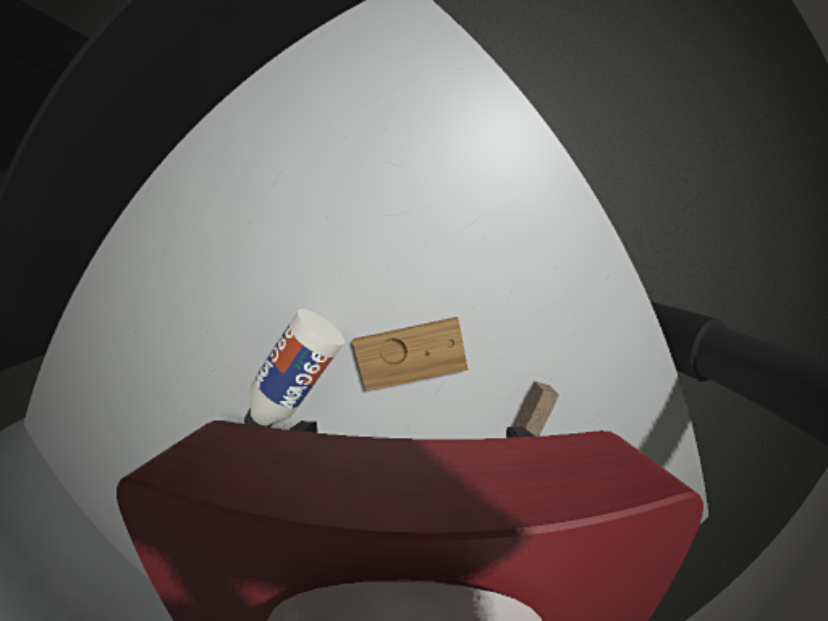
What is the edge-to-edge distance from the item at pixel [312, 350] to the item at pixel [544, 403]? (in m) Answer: 0.204
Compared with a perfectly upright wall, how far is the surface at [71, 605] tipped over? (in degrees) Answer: 0
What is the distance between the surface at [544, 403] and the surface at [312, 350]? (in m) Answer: 0.235
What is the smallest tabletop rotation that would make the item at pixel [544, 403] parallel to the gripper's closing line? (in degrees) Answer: 73
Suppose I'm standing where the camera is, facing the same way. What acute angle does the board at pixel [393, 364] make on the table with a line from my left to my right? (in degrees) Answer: 12
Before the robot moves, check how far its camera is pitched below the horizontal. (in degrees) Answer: 80
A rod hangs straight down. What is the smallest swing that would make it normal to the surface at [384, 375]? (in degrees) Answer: 0
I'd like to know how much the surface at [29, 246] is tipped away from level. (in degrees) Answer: 90
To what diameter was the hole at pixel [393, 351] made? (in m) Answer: 0.027
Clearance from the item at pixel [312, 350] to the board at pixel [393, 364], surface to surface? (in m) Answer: 0.009
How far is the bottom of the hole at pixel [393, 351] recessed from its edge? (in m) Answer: 0.008
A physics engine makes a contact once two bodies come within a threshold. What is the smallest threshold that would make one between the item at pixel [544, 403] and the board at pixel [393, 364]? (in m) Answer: 0.079
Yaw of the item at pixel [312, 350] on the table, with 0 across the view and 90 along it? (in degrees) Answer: 52
